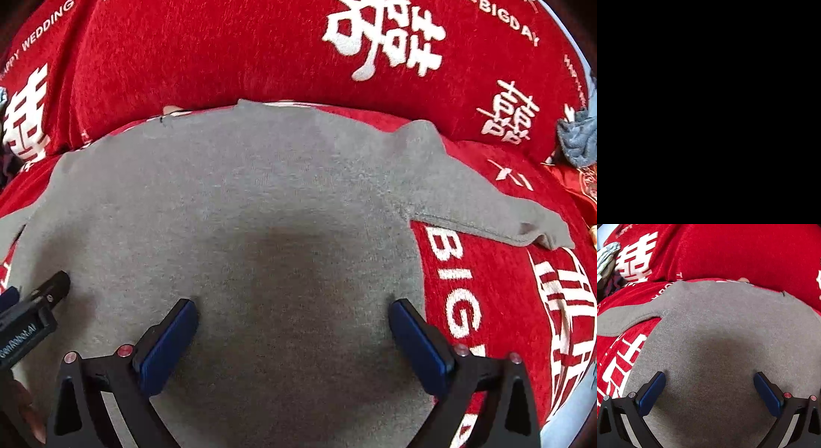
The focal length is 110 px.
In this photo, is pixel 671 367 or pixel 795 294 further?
pixel 795 294

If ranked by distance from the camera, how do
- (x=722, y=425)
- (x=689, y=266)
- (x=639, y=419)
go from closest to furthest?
1. (x=639, y=419)
2. (x=722, y=425)
3. (x=689, y=266)

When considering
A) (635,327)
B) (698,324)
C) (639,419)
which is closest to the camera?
(639,419)

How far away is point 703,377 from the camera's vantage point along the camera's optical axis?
4.00 inches

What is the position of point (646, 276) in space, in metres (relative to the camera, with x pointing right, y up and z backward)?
(-0.295, 0.285, -0.379)

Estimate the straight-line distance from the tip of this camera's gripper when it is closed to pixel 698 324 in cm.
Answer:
6.3

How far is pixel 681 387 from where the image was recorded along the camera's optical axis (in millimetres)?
96

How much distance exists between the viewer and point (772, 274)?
9.71 inches

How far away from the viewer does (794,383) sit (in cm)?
8.6

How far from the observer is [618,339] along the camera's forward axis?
0.154 m

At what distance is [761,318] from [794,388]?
121mm

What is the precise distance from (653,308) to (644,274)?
0.357 m

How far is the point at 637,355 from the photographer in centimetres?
11.8

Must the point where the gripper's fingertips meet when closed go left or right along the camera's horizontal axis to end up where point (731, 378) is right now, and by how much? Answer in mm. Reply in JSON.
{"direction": "right", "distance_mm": 22}

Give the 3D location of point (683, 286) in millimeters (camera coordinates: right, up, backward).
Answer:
(-63, 126, -241)

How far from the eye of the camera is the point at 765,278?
270 mm

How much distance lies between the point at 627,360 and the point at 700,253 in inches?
14.03

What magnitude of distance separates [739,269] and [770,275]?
0.103m

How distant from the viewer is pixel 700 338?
131mm

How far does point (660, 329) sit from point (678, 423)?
12.0 centimetres

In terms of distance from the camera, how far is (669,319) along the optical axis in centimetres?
15.2

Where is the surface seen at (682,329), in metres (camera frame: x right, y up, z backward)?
(-0.036, 0.009, -0.141)

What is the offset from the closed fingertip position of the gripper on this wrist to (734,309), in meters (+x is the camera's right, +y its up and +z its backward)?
(0.043, 0.088, -0.049)

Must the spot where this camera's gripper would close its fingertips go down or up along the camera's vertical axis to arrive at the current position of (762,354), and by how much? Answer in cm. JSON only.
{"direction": "up", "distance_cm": 2.0}

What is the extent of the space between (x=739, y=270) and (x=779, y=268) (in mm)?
134

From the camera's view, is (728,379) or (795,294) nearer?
(728,379)

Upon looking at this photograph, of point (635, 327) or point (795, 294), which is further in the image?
point (795, 294)
